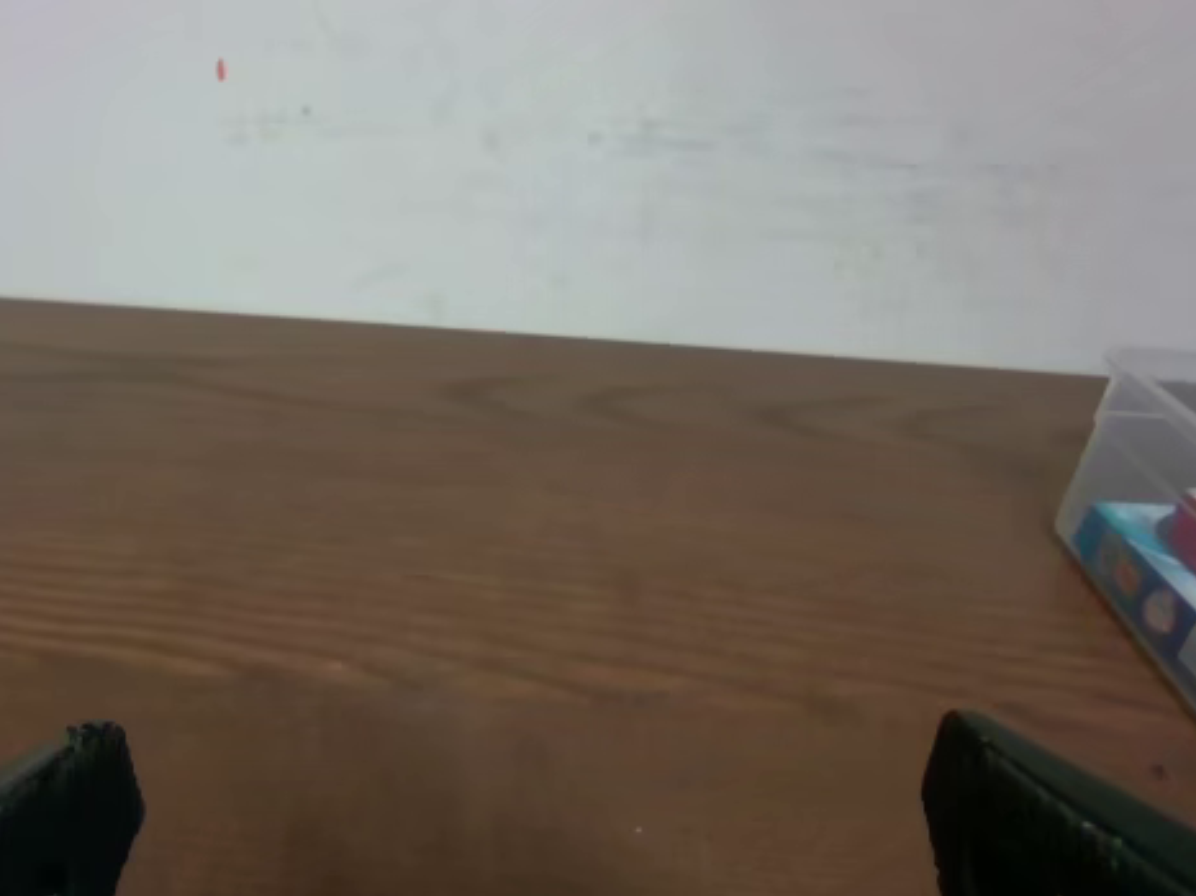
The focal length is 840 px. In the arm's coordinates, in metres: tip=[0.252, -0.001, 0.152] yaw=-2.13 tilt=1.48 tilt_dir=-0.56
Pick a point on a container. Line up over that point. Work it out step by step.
Container: pixel (1192, 517)
Spot straight below the gripper: below the picture
Gap right in the picture ≈ 0.309 m
Gap up in the picture ≈ 0.237 m
Picture right, in the arm's axes = (cos(yaw), sin(yaw)) = (cos(-2.13), sin(-2.13)) = (-0.531, -0.848)
Picture up, in the arm's axes = (-sin(yaw), cos(yaw)) = (0.848, -0.531)
Move = gap right · picture right + gap up · picture up = 0.309 · (-0.531, -0.848) + 0.237 · (0.848, -0.531) = (0.037, -0.388) m
Target = tip + move = (0.252, -0.001) + (0.037, -0.388) = (0.289, -0.389) m
Length of the move = √(0.037² + (-0.388)²) = 0.390 m
Lined up before moving (within 0.02 m)? 0.390 ≥ 0.02, so no
